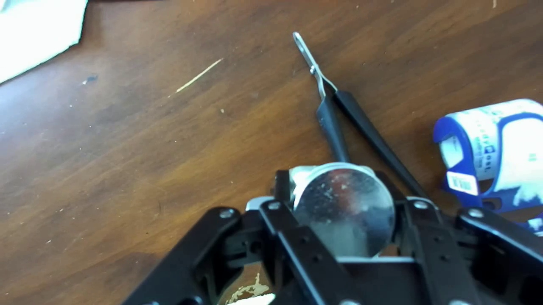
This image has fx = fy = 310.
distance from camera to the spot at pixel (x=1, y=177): 0.265 meters
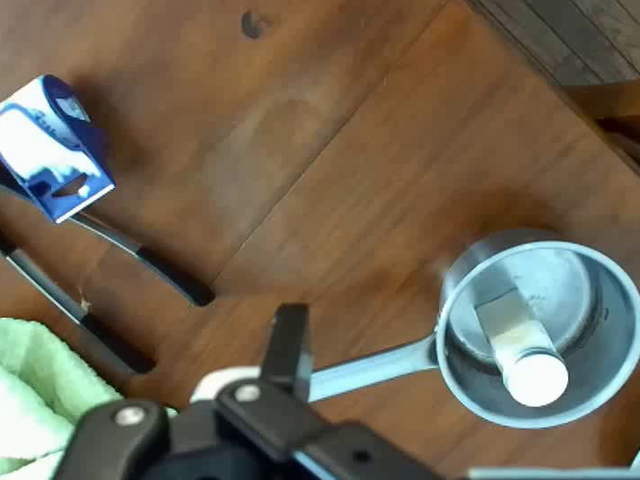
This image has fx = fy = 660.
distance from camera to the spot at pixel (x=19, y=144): 0.461 meters
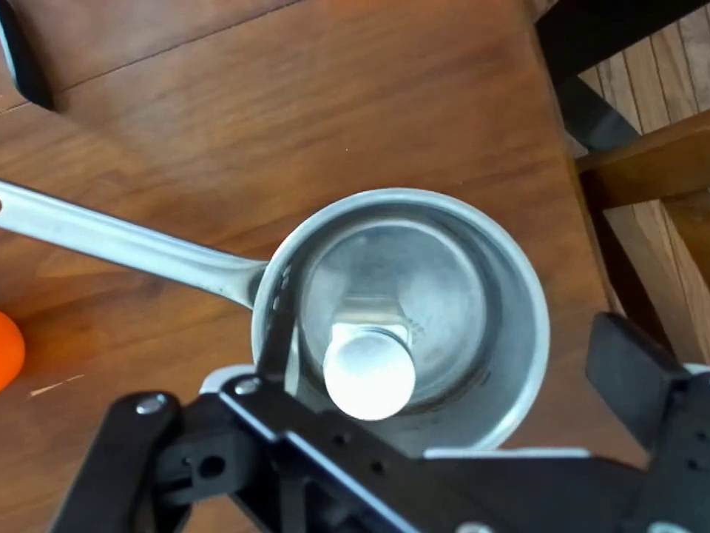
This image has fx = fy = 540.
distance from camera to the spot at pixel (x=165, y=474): 0.100 meters
